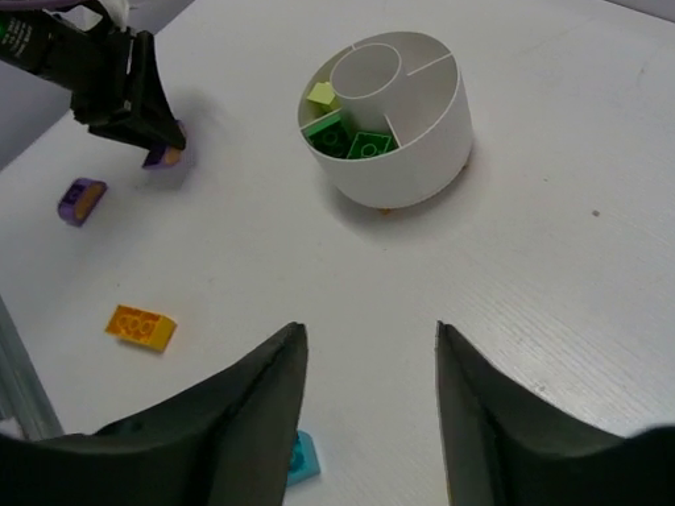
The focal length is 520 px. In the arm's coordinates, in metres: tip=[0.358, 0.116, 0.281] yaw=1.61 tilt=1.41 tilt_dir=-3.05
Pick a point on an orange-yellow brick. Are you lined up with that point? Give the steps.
Orange-yellow brick: at (136, 326)
Where the gripper would land if it went straight down: (487, 475)
Offset right in the image ≈ -0.333 m
Offset up in the image ≈ 0.148 m
Image right, in the arm's axes = (cos(yaw), sin(yaw)) = (cos(1.61), sin(1.61)) = (-0.039, 0.999)
Image up, in the arm's axes = (-sin(yaw), cos(yaw)) = (-0.999, -0.039)
Move = offset right × image right + offset up × image up = -0.333 × (-0.039, 0.999) + 0.148 × (-0.999, -0.039) = (-0.135, -0.338) m
New position = tip + move = (0.358, 0.116) + (-0.135, -0.338) = (0.223, -0.222) m
Length of the move = √((-0.135)² + (-0.338)²) = 0.364 m
Lined up (within 0.02 m)? 0.364 ≥ 0.02, so no
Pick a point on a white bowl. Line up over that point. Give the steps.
White bowl: at (397, 82)
Where the gripper would land if it went straight down: (487, 475)
Offset right in the image ≈ -0.034 m
Offset up in the image ≈ 0.281 m
Image right, in the arm's axes = (cos(yaw), sin(yaw)) = (cos(1.61), sin(1.61)) = (-0.039, 0.999)
Image up, in the arm's axes = (-sin(yaw), cos(yaw)) = (-0.999, -0.039)
Move = offset right × image right + offset up × image up = -0.034 × (-0.039, 0.999) + 0.281 × (-0.999, -0.039) = (-0.279, -0.045) m
New position = tip + move = (0.358, 0.116) + (-0.279, -0.045) = (0.079, 0.071) m
Length of the move = √((-0.279)² + (-0.045)²) = 0.283 m
Lined up before the move (within 0.02 m)? 0.283 ≥ 0.02, so no
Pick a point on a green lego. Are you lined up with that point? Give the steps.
Green lego: at (368, 144)
Where the gripper would land if it went straight down: (487, 475)
Offset right in the image ≈ -0.071 m
Offset up in the image ≈ 0.261 m
Image right, in the arm's axes = (cos(yaw), sin(yaw)) = (cos(1.61), sin(1.61)) = (-0.039, 0.999)
Image up, in the arm's axes = (-sin(yaw), cos(yaw)) = (-0.999, -0.039)
Move = offset right × image right + offset up × image up = -0.071 × (-0.039, 0.999) + 0.261 × (-0.999, -0.039) = (-0.258, -0.081) m
New position = tip + move = (0.358, 0.116) + (-0.258, -0.081) = (0.100, 0.035) m
Length of the move = √((-0.258)² + (-0.081)²) = 0.270 m
Lined up (within 0.02 m)? 0.270 ≥ 0.02, so no
